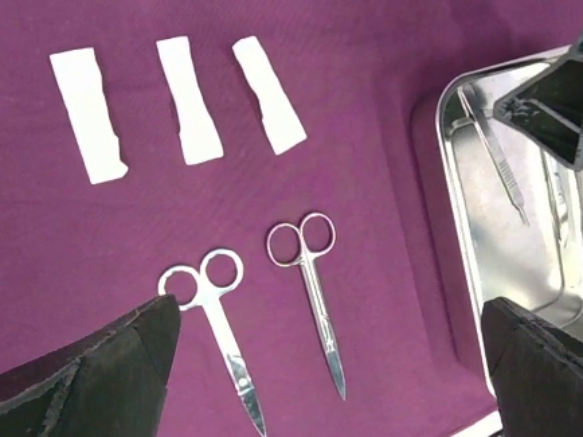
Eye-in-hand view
Measured in 3D, the distance from the scissors at column 208, row 293 to the white strip at column 74, row 67 is 0.149 m.
From the image, the width of the white strip at column 74, row 67 is estimated at 0.020 m.
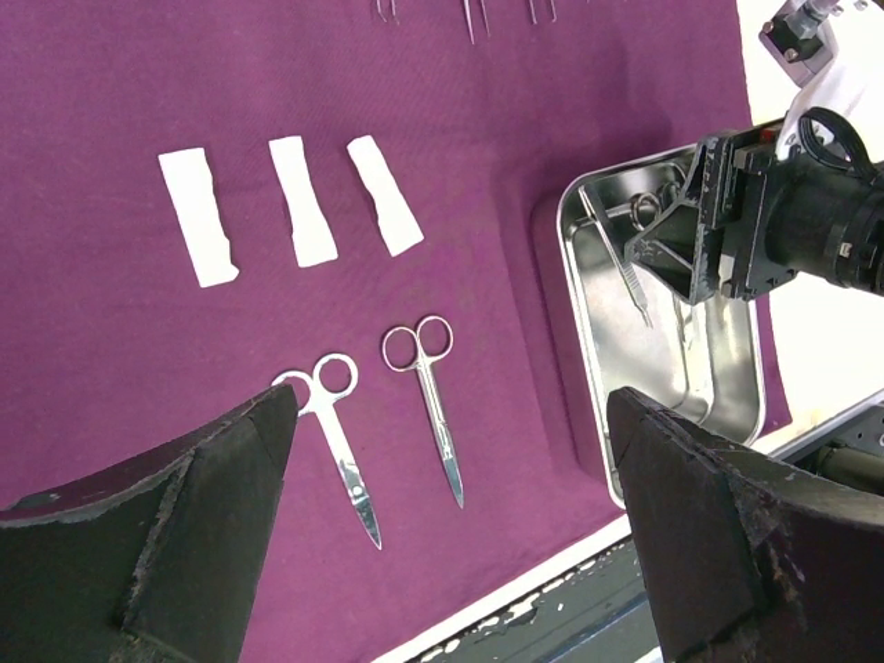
Measured in 3D, the distance from the scissors at column 321, row 401 to the white strip at column 185, row 169 is 0.148 m.
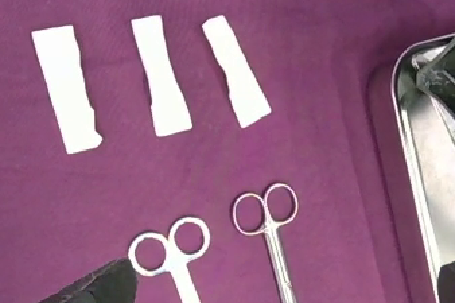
Measured in 3D, the distance from the scissors at column 177, row 260 to the white strip at column 57, row 49 is 0.146 m.
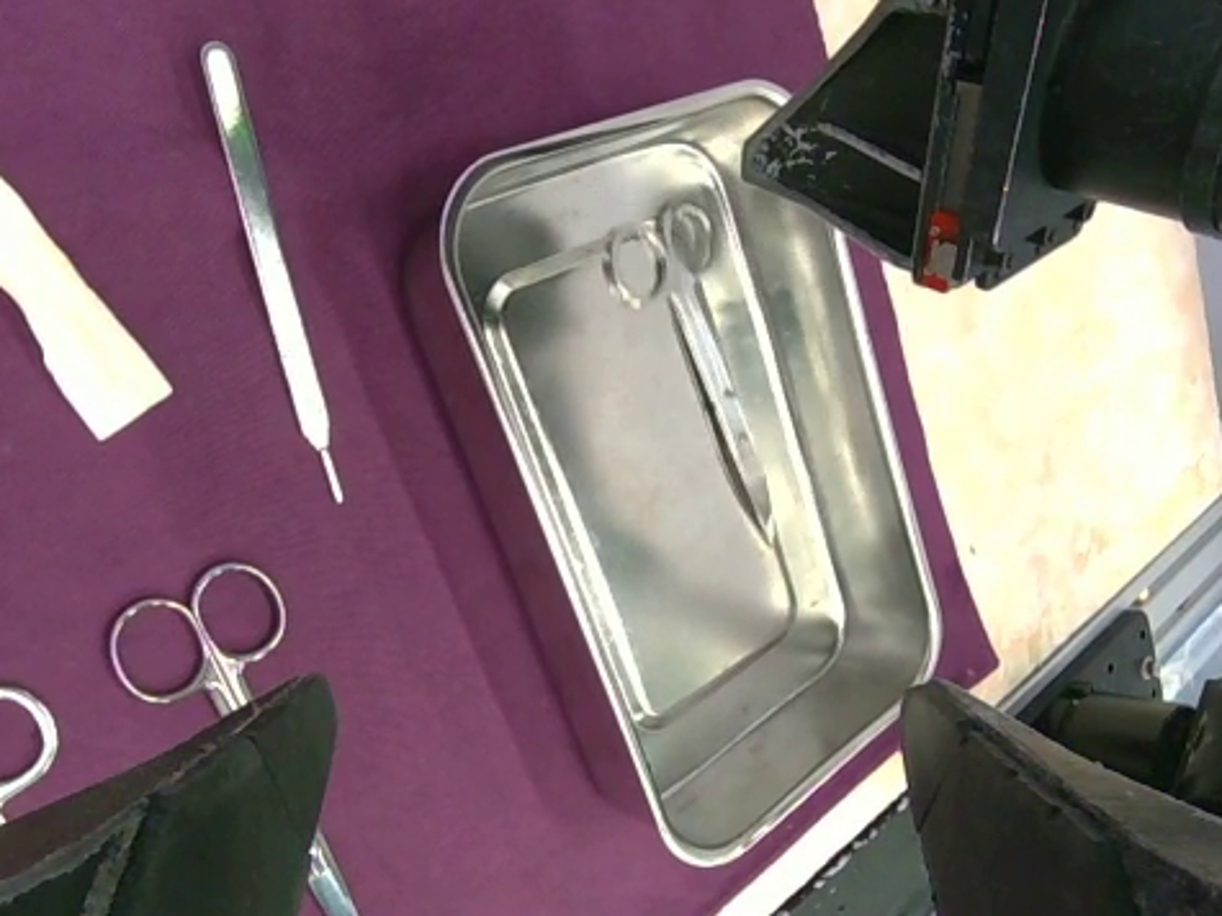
Measured in 3D, the distance from the scissors at column 219, row 677 to the purple cloth at column 523, row 904 is 0.136 m.
